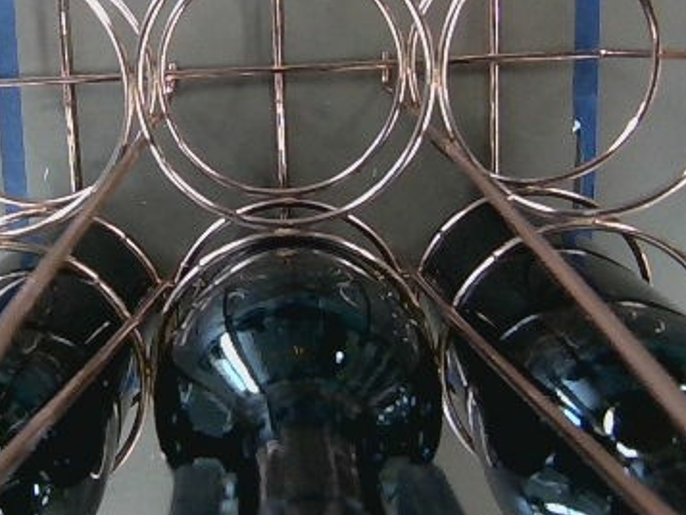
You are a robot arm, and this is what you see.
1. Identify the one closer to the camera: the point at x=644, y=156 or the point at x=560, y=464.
the point at x=560, y=464
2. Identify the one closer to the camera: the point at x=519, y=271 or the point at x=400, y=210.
the point at x=519, y=271
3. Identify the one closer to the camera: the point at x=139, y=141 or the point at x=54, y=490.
the point at x=54, y=490
